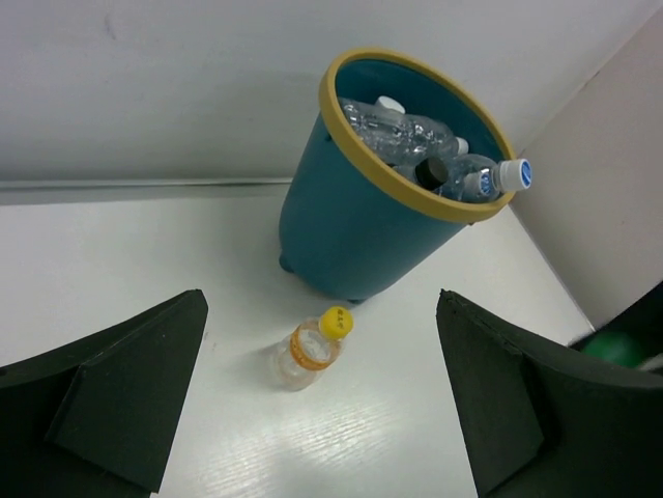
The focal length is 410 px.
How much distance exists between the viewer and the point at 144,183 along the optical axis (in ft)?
1.97

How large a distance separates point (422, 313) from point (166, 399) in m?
0.58

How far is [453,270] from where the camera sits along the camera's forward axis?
29.60 inches

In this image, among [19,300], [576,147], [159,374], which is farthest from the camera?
[576,147]

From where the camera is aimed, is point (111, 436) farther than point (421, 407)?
No

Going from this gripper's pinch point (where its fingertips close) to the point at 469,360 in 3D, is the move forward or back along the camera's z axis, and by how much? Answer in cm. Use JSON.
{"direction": "back", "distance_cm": 3.5}

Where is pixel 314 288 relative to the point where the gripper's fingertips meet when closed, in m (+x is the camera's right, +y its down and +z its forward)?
(-0.025, 0.040, 0.455)

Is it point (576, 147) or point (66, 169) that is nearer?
point (66, 169)

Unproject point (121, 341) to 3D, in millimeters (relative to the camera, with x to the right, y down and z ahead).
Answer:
(-50, 22, 95)

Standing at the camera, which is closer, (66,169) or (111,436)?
(111,436)

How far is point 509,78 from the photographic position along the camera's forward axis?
75.2 cm

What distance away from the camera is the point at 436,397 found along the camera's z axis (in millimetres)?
586

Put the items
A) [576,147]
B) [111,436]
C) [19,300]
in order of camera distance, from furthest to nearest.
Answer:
[576,147] → [19,300] → [111,436]

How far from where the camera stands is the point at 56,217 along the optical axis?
505mm

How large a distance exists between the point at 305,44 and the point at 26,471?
56.7 cm

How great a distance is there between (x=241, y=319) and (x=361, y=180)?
25.6 cm

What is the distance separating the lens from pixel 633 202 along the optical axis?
31.88 inches

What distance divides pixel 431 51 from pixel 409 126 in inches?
9.60

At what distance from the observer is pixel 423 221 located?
41.0 centimetres

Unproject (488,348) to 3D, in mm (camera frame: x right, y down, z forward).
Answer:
(38, 24, 100)

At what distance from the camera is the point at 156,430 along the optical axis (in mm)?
111

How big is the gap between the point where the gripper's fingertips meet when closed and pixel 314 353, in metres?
0.31

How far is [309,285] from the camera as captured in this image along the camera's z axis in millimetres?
603

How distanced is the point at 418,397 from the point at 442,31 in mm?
540

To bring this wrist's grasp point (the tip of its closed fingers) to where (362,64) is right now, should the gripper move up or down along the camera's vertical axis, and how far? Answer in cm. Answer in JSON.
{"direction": "up", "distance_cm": 24.0}

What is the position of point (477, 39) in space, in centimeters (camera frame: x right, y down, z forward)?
(22.7, -33.5, 64.5)

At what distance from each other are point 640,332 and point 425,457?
0.37 m
